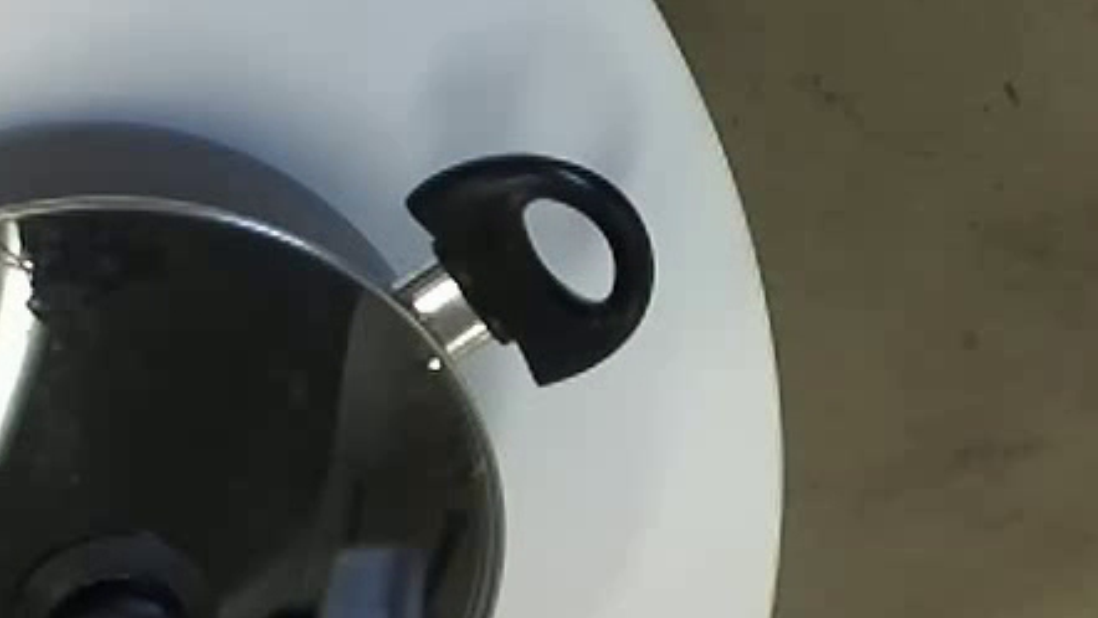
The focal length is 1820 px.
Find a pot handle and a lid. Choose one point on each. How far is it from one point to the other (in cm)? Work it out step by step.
Pot handle: at (473, 202), depth ≈ 53.4 cm
Lid: at (53, 450), depth ≈ 52.3 cm
Difference across the image ≈ 14.0 cm
Depth difference = 53.4 − 52.3 = 1.1 cm
Straight-line distance = √(difference across the image² + depth difference²) = √(14.0² + 1.1²) = 14.0 cm
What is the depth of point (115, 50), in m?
0.590
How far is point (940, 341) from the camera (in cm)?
169.9
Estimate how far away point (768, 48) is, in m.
1.524
